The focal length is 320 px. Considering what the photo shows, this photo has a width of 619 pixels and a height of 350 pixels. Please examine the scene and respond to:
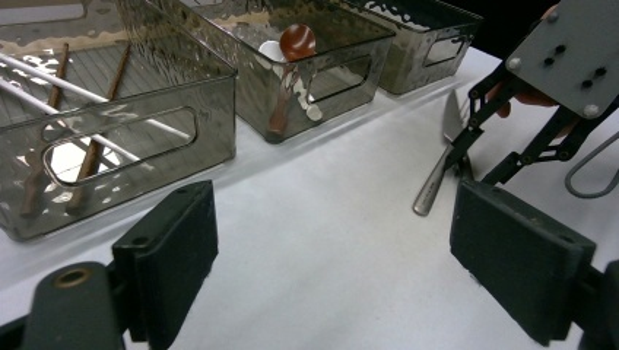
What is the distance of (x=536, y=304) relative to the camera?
0.220ft

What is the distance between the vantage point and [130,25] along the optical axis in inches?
13.81

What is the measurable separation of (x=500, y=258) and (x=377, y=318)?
0.123m

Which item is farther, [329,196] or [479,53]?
[479,53]

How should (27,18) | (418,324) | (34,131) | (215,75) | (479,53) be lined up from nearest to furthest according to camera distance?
(34,131)
(418,324)
(215,75)
(27,18)
(479,53)

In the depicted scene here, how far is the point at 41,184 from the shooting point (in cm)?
17.0

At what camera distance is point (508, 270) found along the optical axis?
7.4cm

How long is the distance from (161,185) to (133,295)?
17.7 centimetres

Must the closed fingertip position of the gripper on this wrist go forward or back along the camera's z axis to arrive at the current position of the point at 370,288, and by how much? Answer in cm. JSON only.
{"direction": "forward", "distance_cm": 8.2}

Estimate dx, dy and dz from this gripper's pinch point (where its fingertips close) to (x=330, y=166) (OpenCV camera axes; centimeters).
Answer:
(0.9, -1.3, 15.9)

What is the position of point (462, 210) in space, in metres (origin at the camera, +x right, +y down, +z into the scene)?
(0.043, 0.010, 0.088)

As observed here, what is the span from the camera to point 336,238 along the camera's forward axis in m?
0.218

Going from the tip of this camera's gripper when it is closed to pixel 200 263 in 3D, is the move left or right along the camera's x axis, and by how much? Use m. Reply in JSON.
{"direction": "left", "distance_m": 0.039}

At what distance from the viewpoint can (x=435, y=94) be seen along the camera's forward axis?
39.8cm

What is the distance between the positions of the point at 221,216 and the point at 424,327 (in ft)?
0.476

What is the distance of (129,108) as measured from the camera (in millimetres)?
175

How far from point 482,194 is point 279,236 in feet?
0.494

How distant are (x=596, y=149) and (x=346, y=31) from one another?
296 millimetres

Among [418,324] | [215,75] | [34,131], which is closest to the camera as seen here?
[34,131]

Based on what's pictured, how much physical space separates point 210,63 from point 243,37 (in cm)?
23.1

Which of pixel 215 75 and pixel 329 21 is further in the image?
pixel 329 21

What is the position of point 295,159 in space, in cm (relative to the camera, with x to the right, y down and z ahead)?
(-1.0, -1.3, 27.2)

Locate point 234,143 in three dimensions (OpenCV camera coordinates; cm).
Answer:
(-5.8, -2.4, 25.1)

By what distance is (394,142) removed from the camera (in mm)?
311

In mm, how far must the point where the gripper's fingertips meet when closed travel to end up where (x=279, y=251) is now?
106

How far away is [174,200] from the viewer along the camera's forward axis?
0.271 ft

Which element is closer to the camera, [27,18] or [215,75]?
[215,75]
